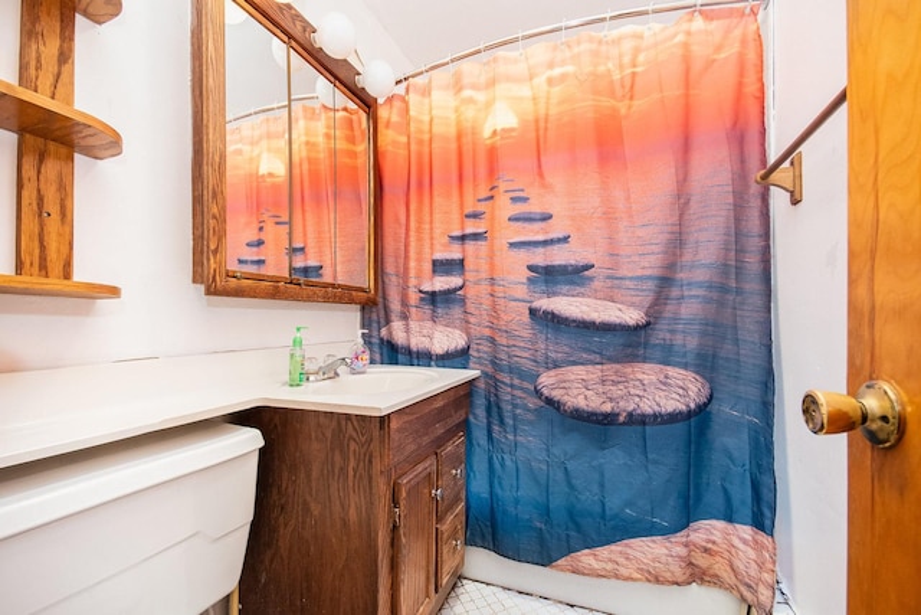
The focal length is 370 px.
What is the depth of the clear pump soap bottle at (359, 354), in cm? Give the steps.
Opposite edges: (365, 329), (357, 373)
True size ~ 17.8 cm
Apparent size = sqrt((365 - 357)**2 + (373 - 329)**2) = 45 px
Distance from the camera = focal length * true size / apparent size = 370 * 17.8 / 45 = 146.4 cm
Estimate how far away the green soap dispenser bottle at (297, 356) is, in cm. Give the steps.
Opposite edges: (297, 326), (297, 387)
True size ~ 19.0 cm
Apparent size = 387 - 326 = 61 px
Distance from the camera = focal length * true size / apparent size = 370 * 19.0 / 61 = 115.2 cm
